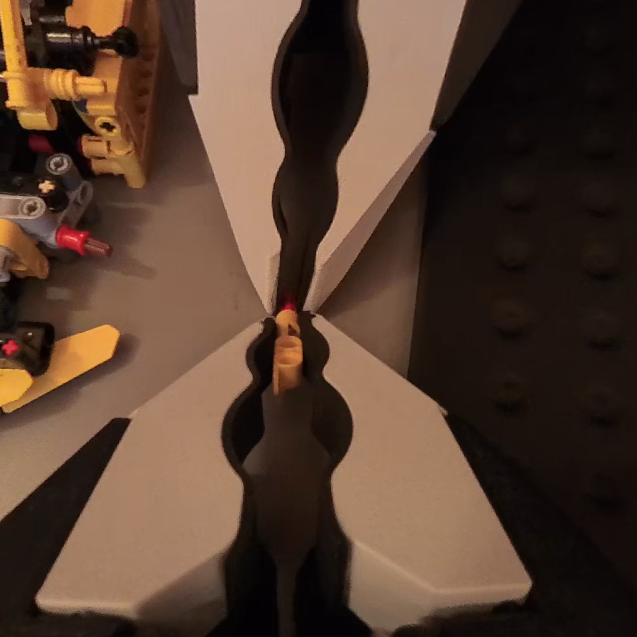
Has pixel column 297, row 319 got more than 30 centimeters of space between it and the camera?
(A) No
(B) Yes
A
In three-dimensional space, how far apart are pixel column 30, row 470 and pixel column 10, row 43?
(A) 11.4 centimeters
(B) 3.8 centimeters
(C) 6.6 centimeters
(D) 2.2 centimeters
A
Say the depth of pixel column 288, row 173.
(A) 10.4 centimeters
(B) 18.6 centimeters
B
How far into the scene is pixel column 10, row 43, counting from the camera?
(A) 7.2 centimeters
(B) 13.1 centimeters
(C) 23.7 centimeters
B
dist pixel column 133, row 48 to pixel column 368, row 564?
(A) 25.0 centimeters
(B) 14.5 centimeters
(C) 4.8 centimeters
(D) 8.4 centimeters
B
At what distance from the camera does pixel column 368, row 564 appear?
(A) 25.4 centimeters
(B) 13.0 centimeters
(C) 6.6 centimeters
C
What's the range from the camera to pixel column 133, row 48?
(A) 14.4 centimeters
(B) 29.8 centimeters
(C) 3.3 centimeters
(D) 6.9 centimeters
A
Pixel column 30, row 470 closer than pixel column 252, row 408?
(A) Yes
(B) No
B
